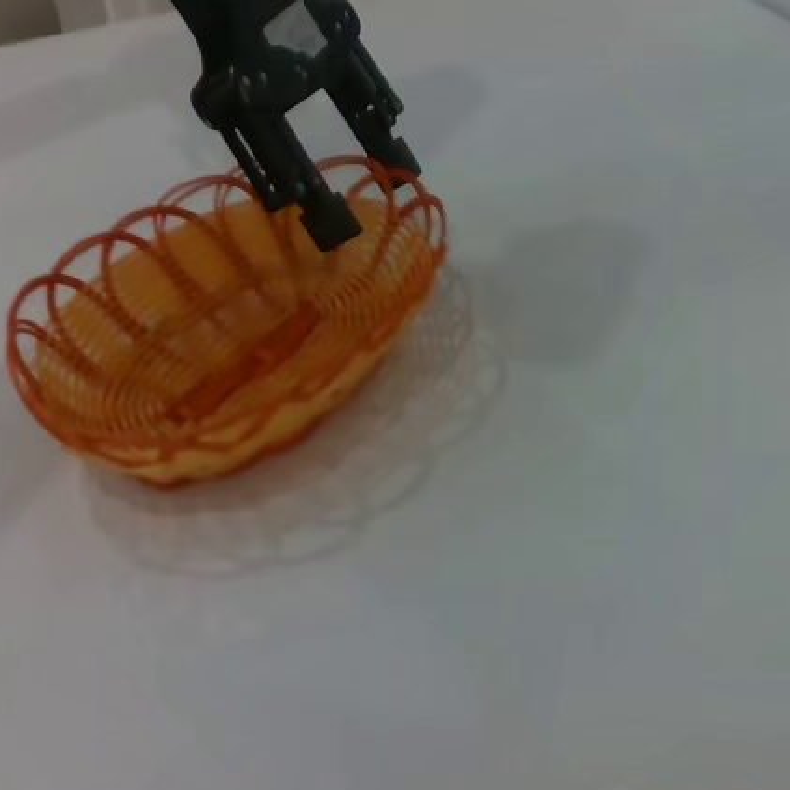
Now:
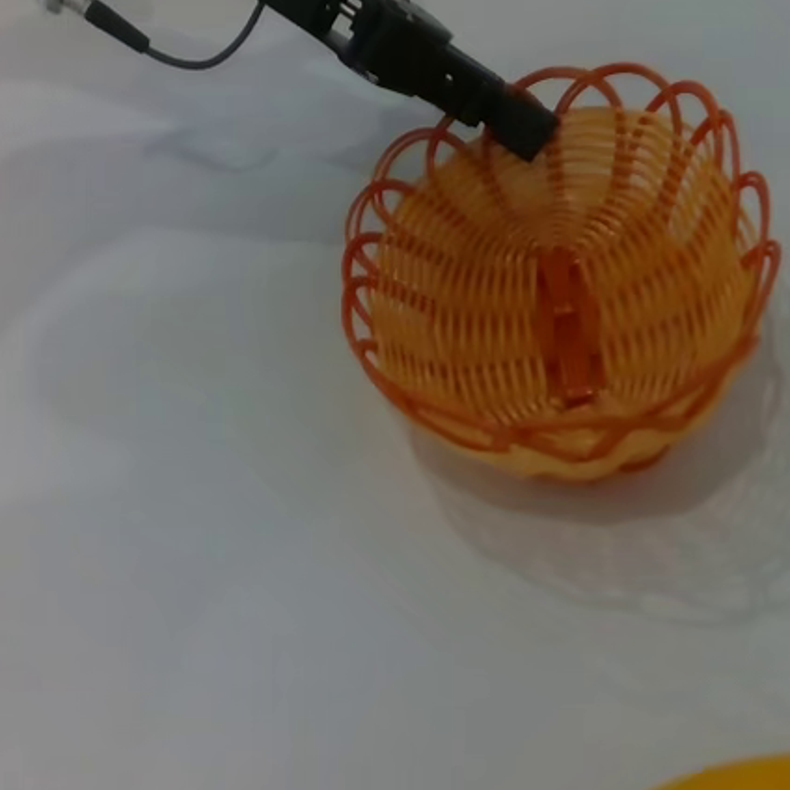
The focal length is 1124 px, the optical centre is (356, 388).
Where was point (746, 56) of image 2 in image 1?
[708, 161]
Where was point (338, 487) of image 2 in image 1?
[319, 561]
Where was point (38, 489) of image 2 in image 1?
[27, 558]
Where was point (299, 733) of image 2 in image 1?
out of view
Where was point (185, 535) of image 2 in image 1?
[170, 606]
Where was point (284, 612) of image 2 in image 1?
[265, 681]
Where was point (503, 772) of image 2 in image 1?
out of view
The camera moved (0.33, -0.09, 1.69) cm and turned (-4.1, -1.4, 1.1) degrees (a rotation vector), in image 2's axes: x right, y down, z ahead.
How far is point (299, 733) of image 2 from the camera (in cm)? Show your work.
Same point in image 1: out of view, so can't triangulate
Estimated depth ≈ 27.9 cm
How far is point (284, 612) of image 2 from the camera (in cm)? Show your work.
Same point in image 1: (265, 681)
Lens distortion: small
Corrected for the turn = (265, 681) rotated by (4.1, 1.4, -1.1) degrees = (299, 598)
Disparity in x = 299 − 284 = 15 px
Pixels from centre = 299 − 356 = -57 px
Depth = (focal length × move right − pixels from centre × move ahead) / disparity = (1124 × 0.33 − (-57) × 1.69) / 15 = (370.92 − (-96.33)) / 15 = 467.25 / 15 = 31.1 cm
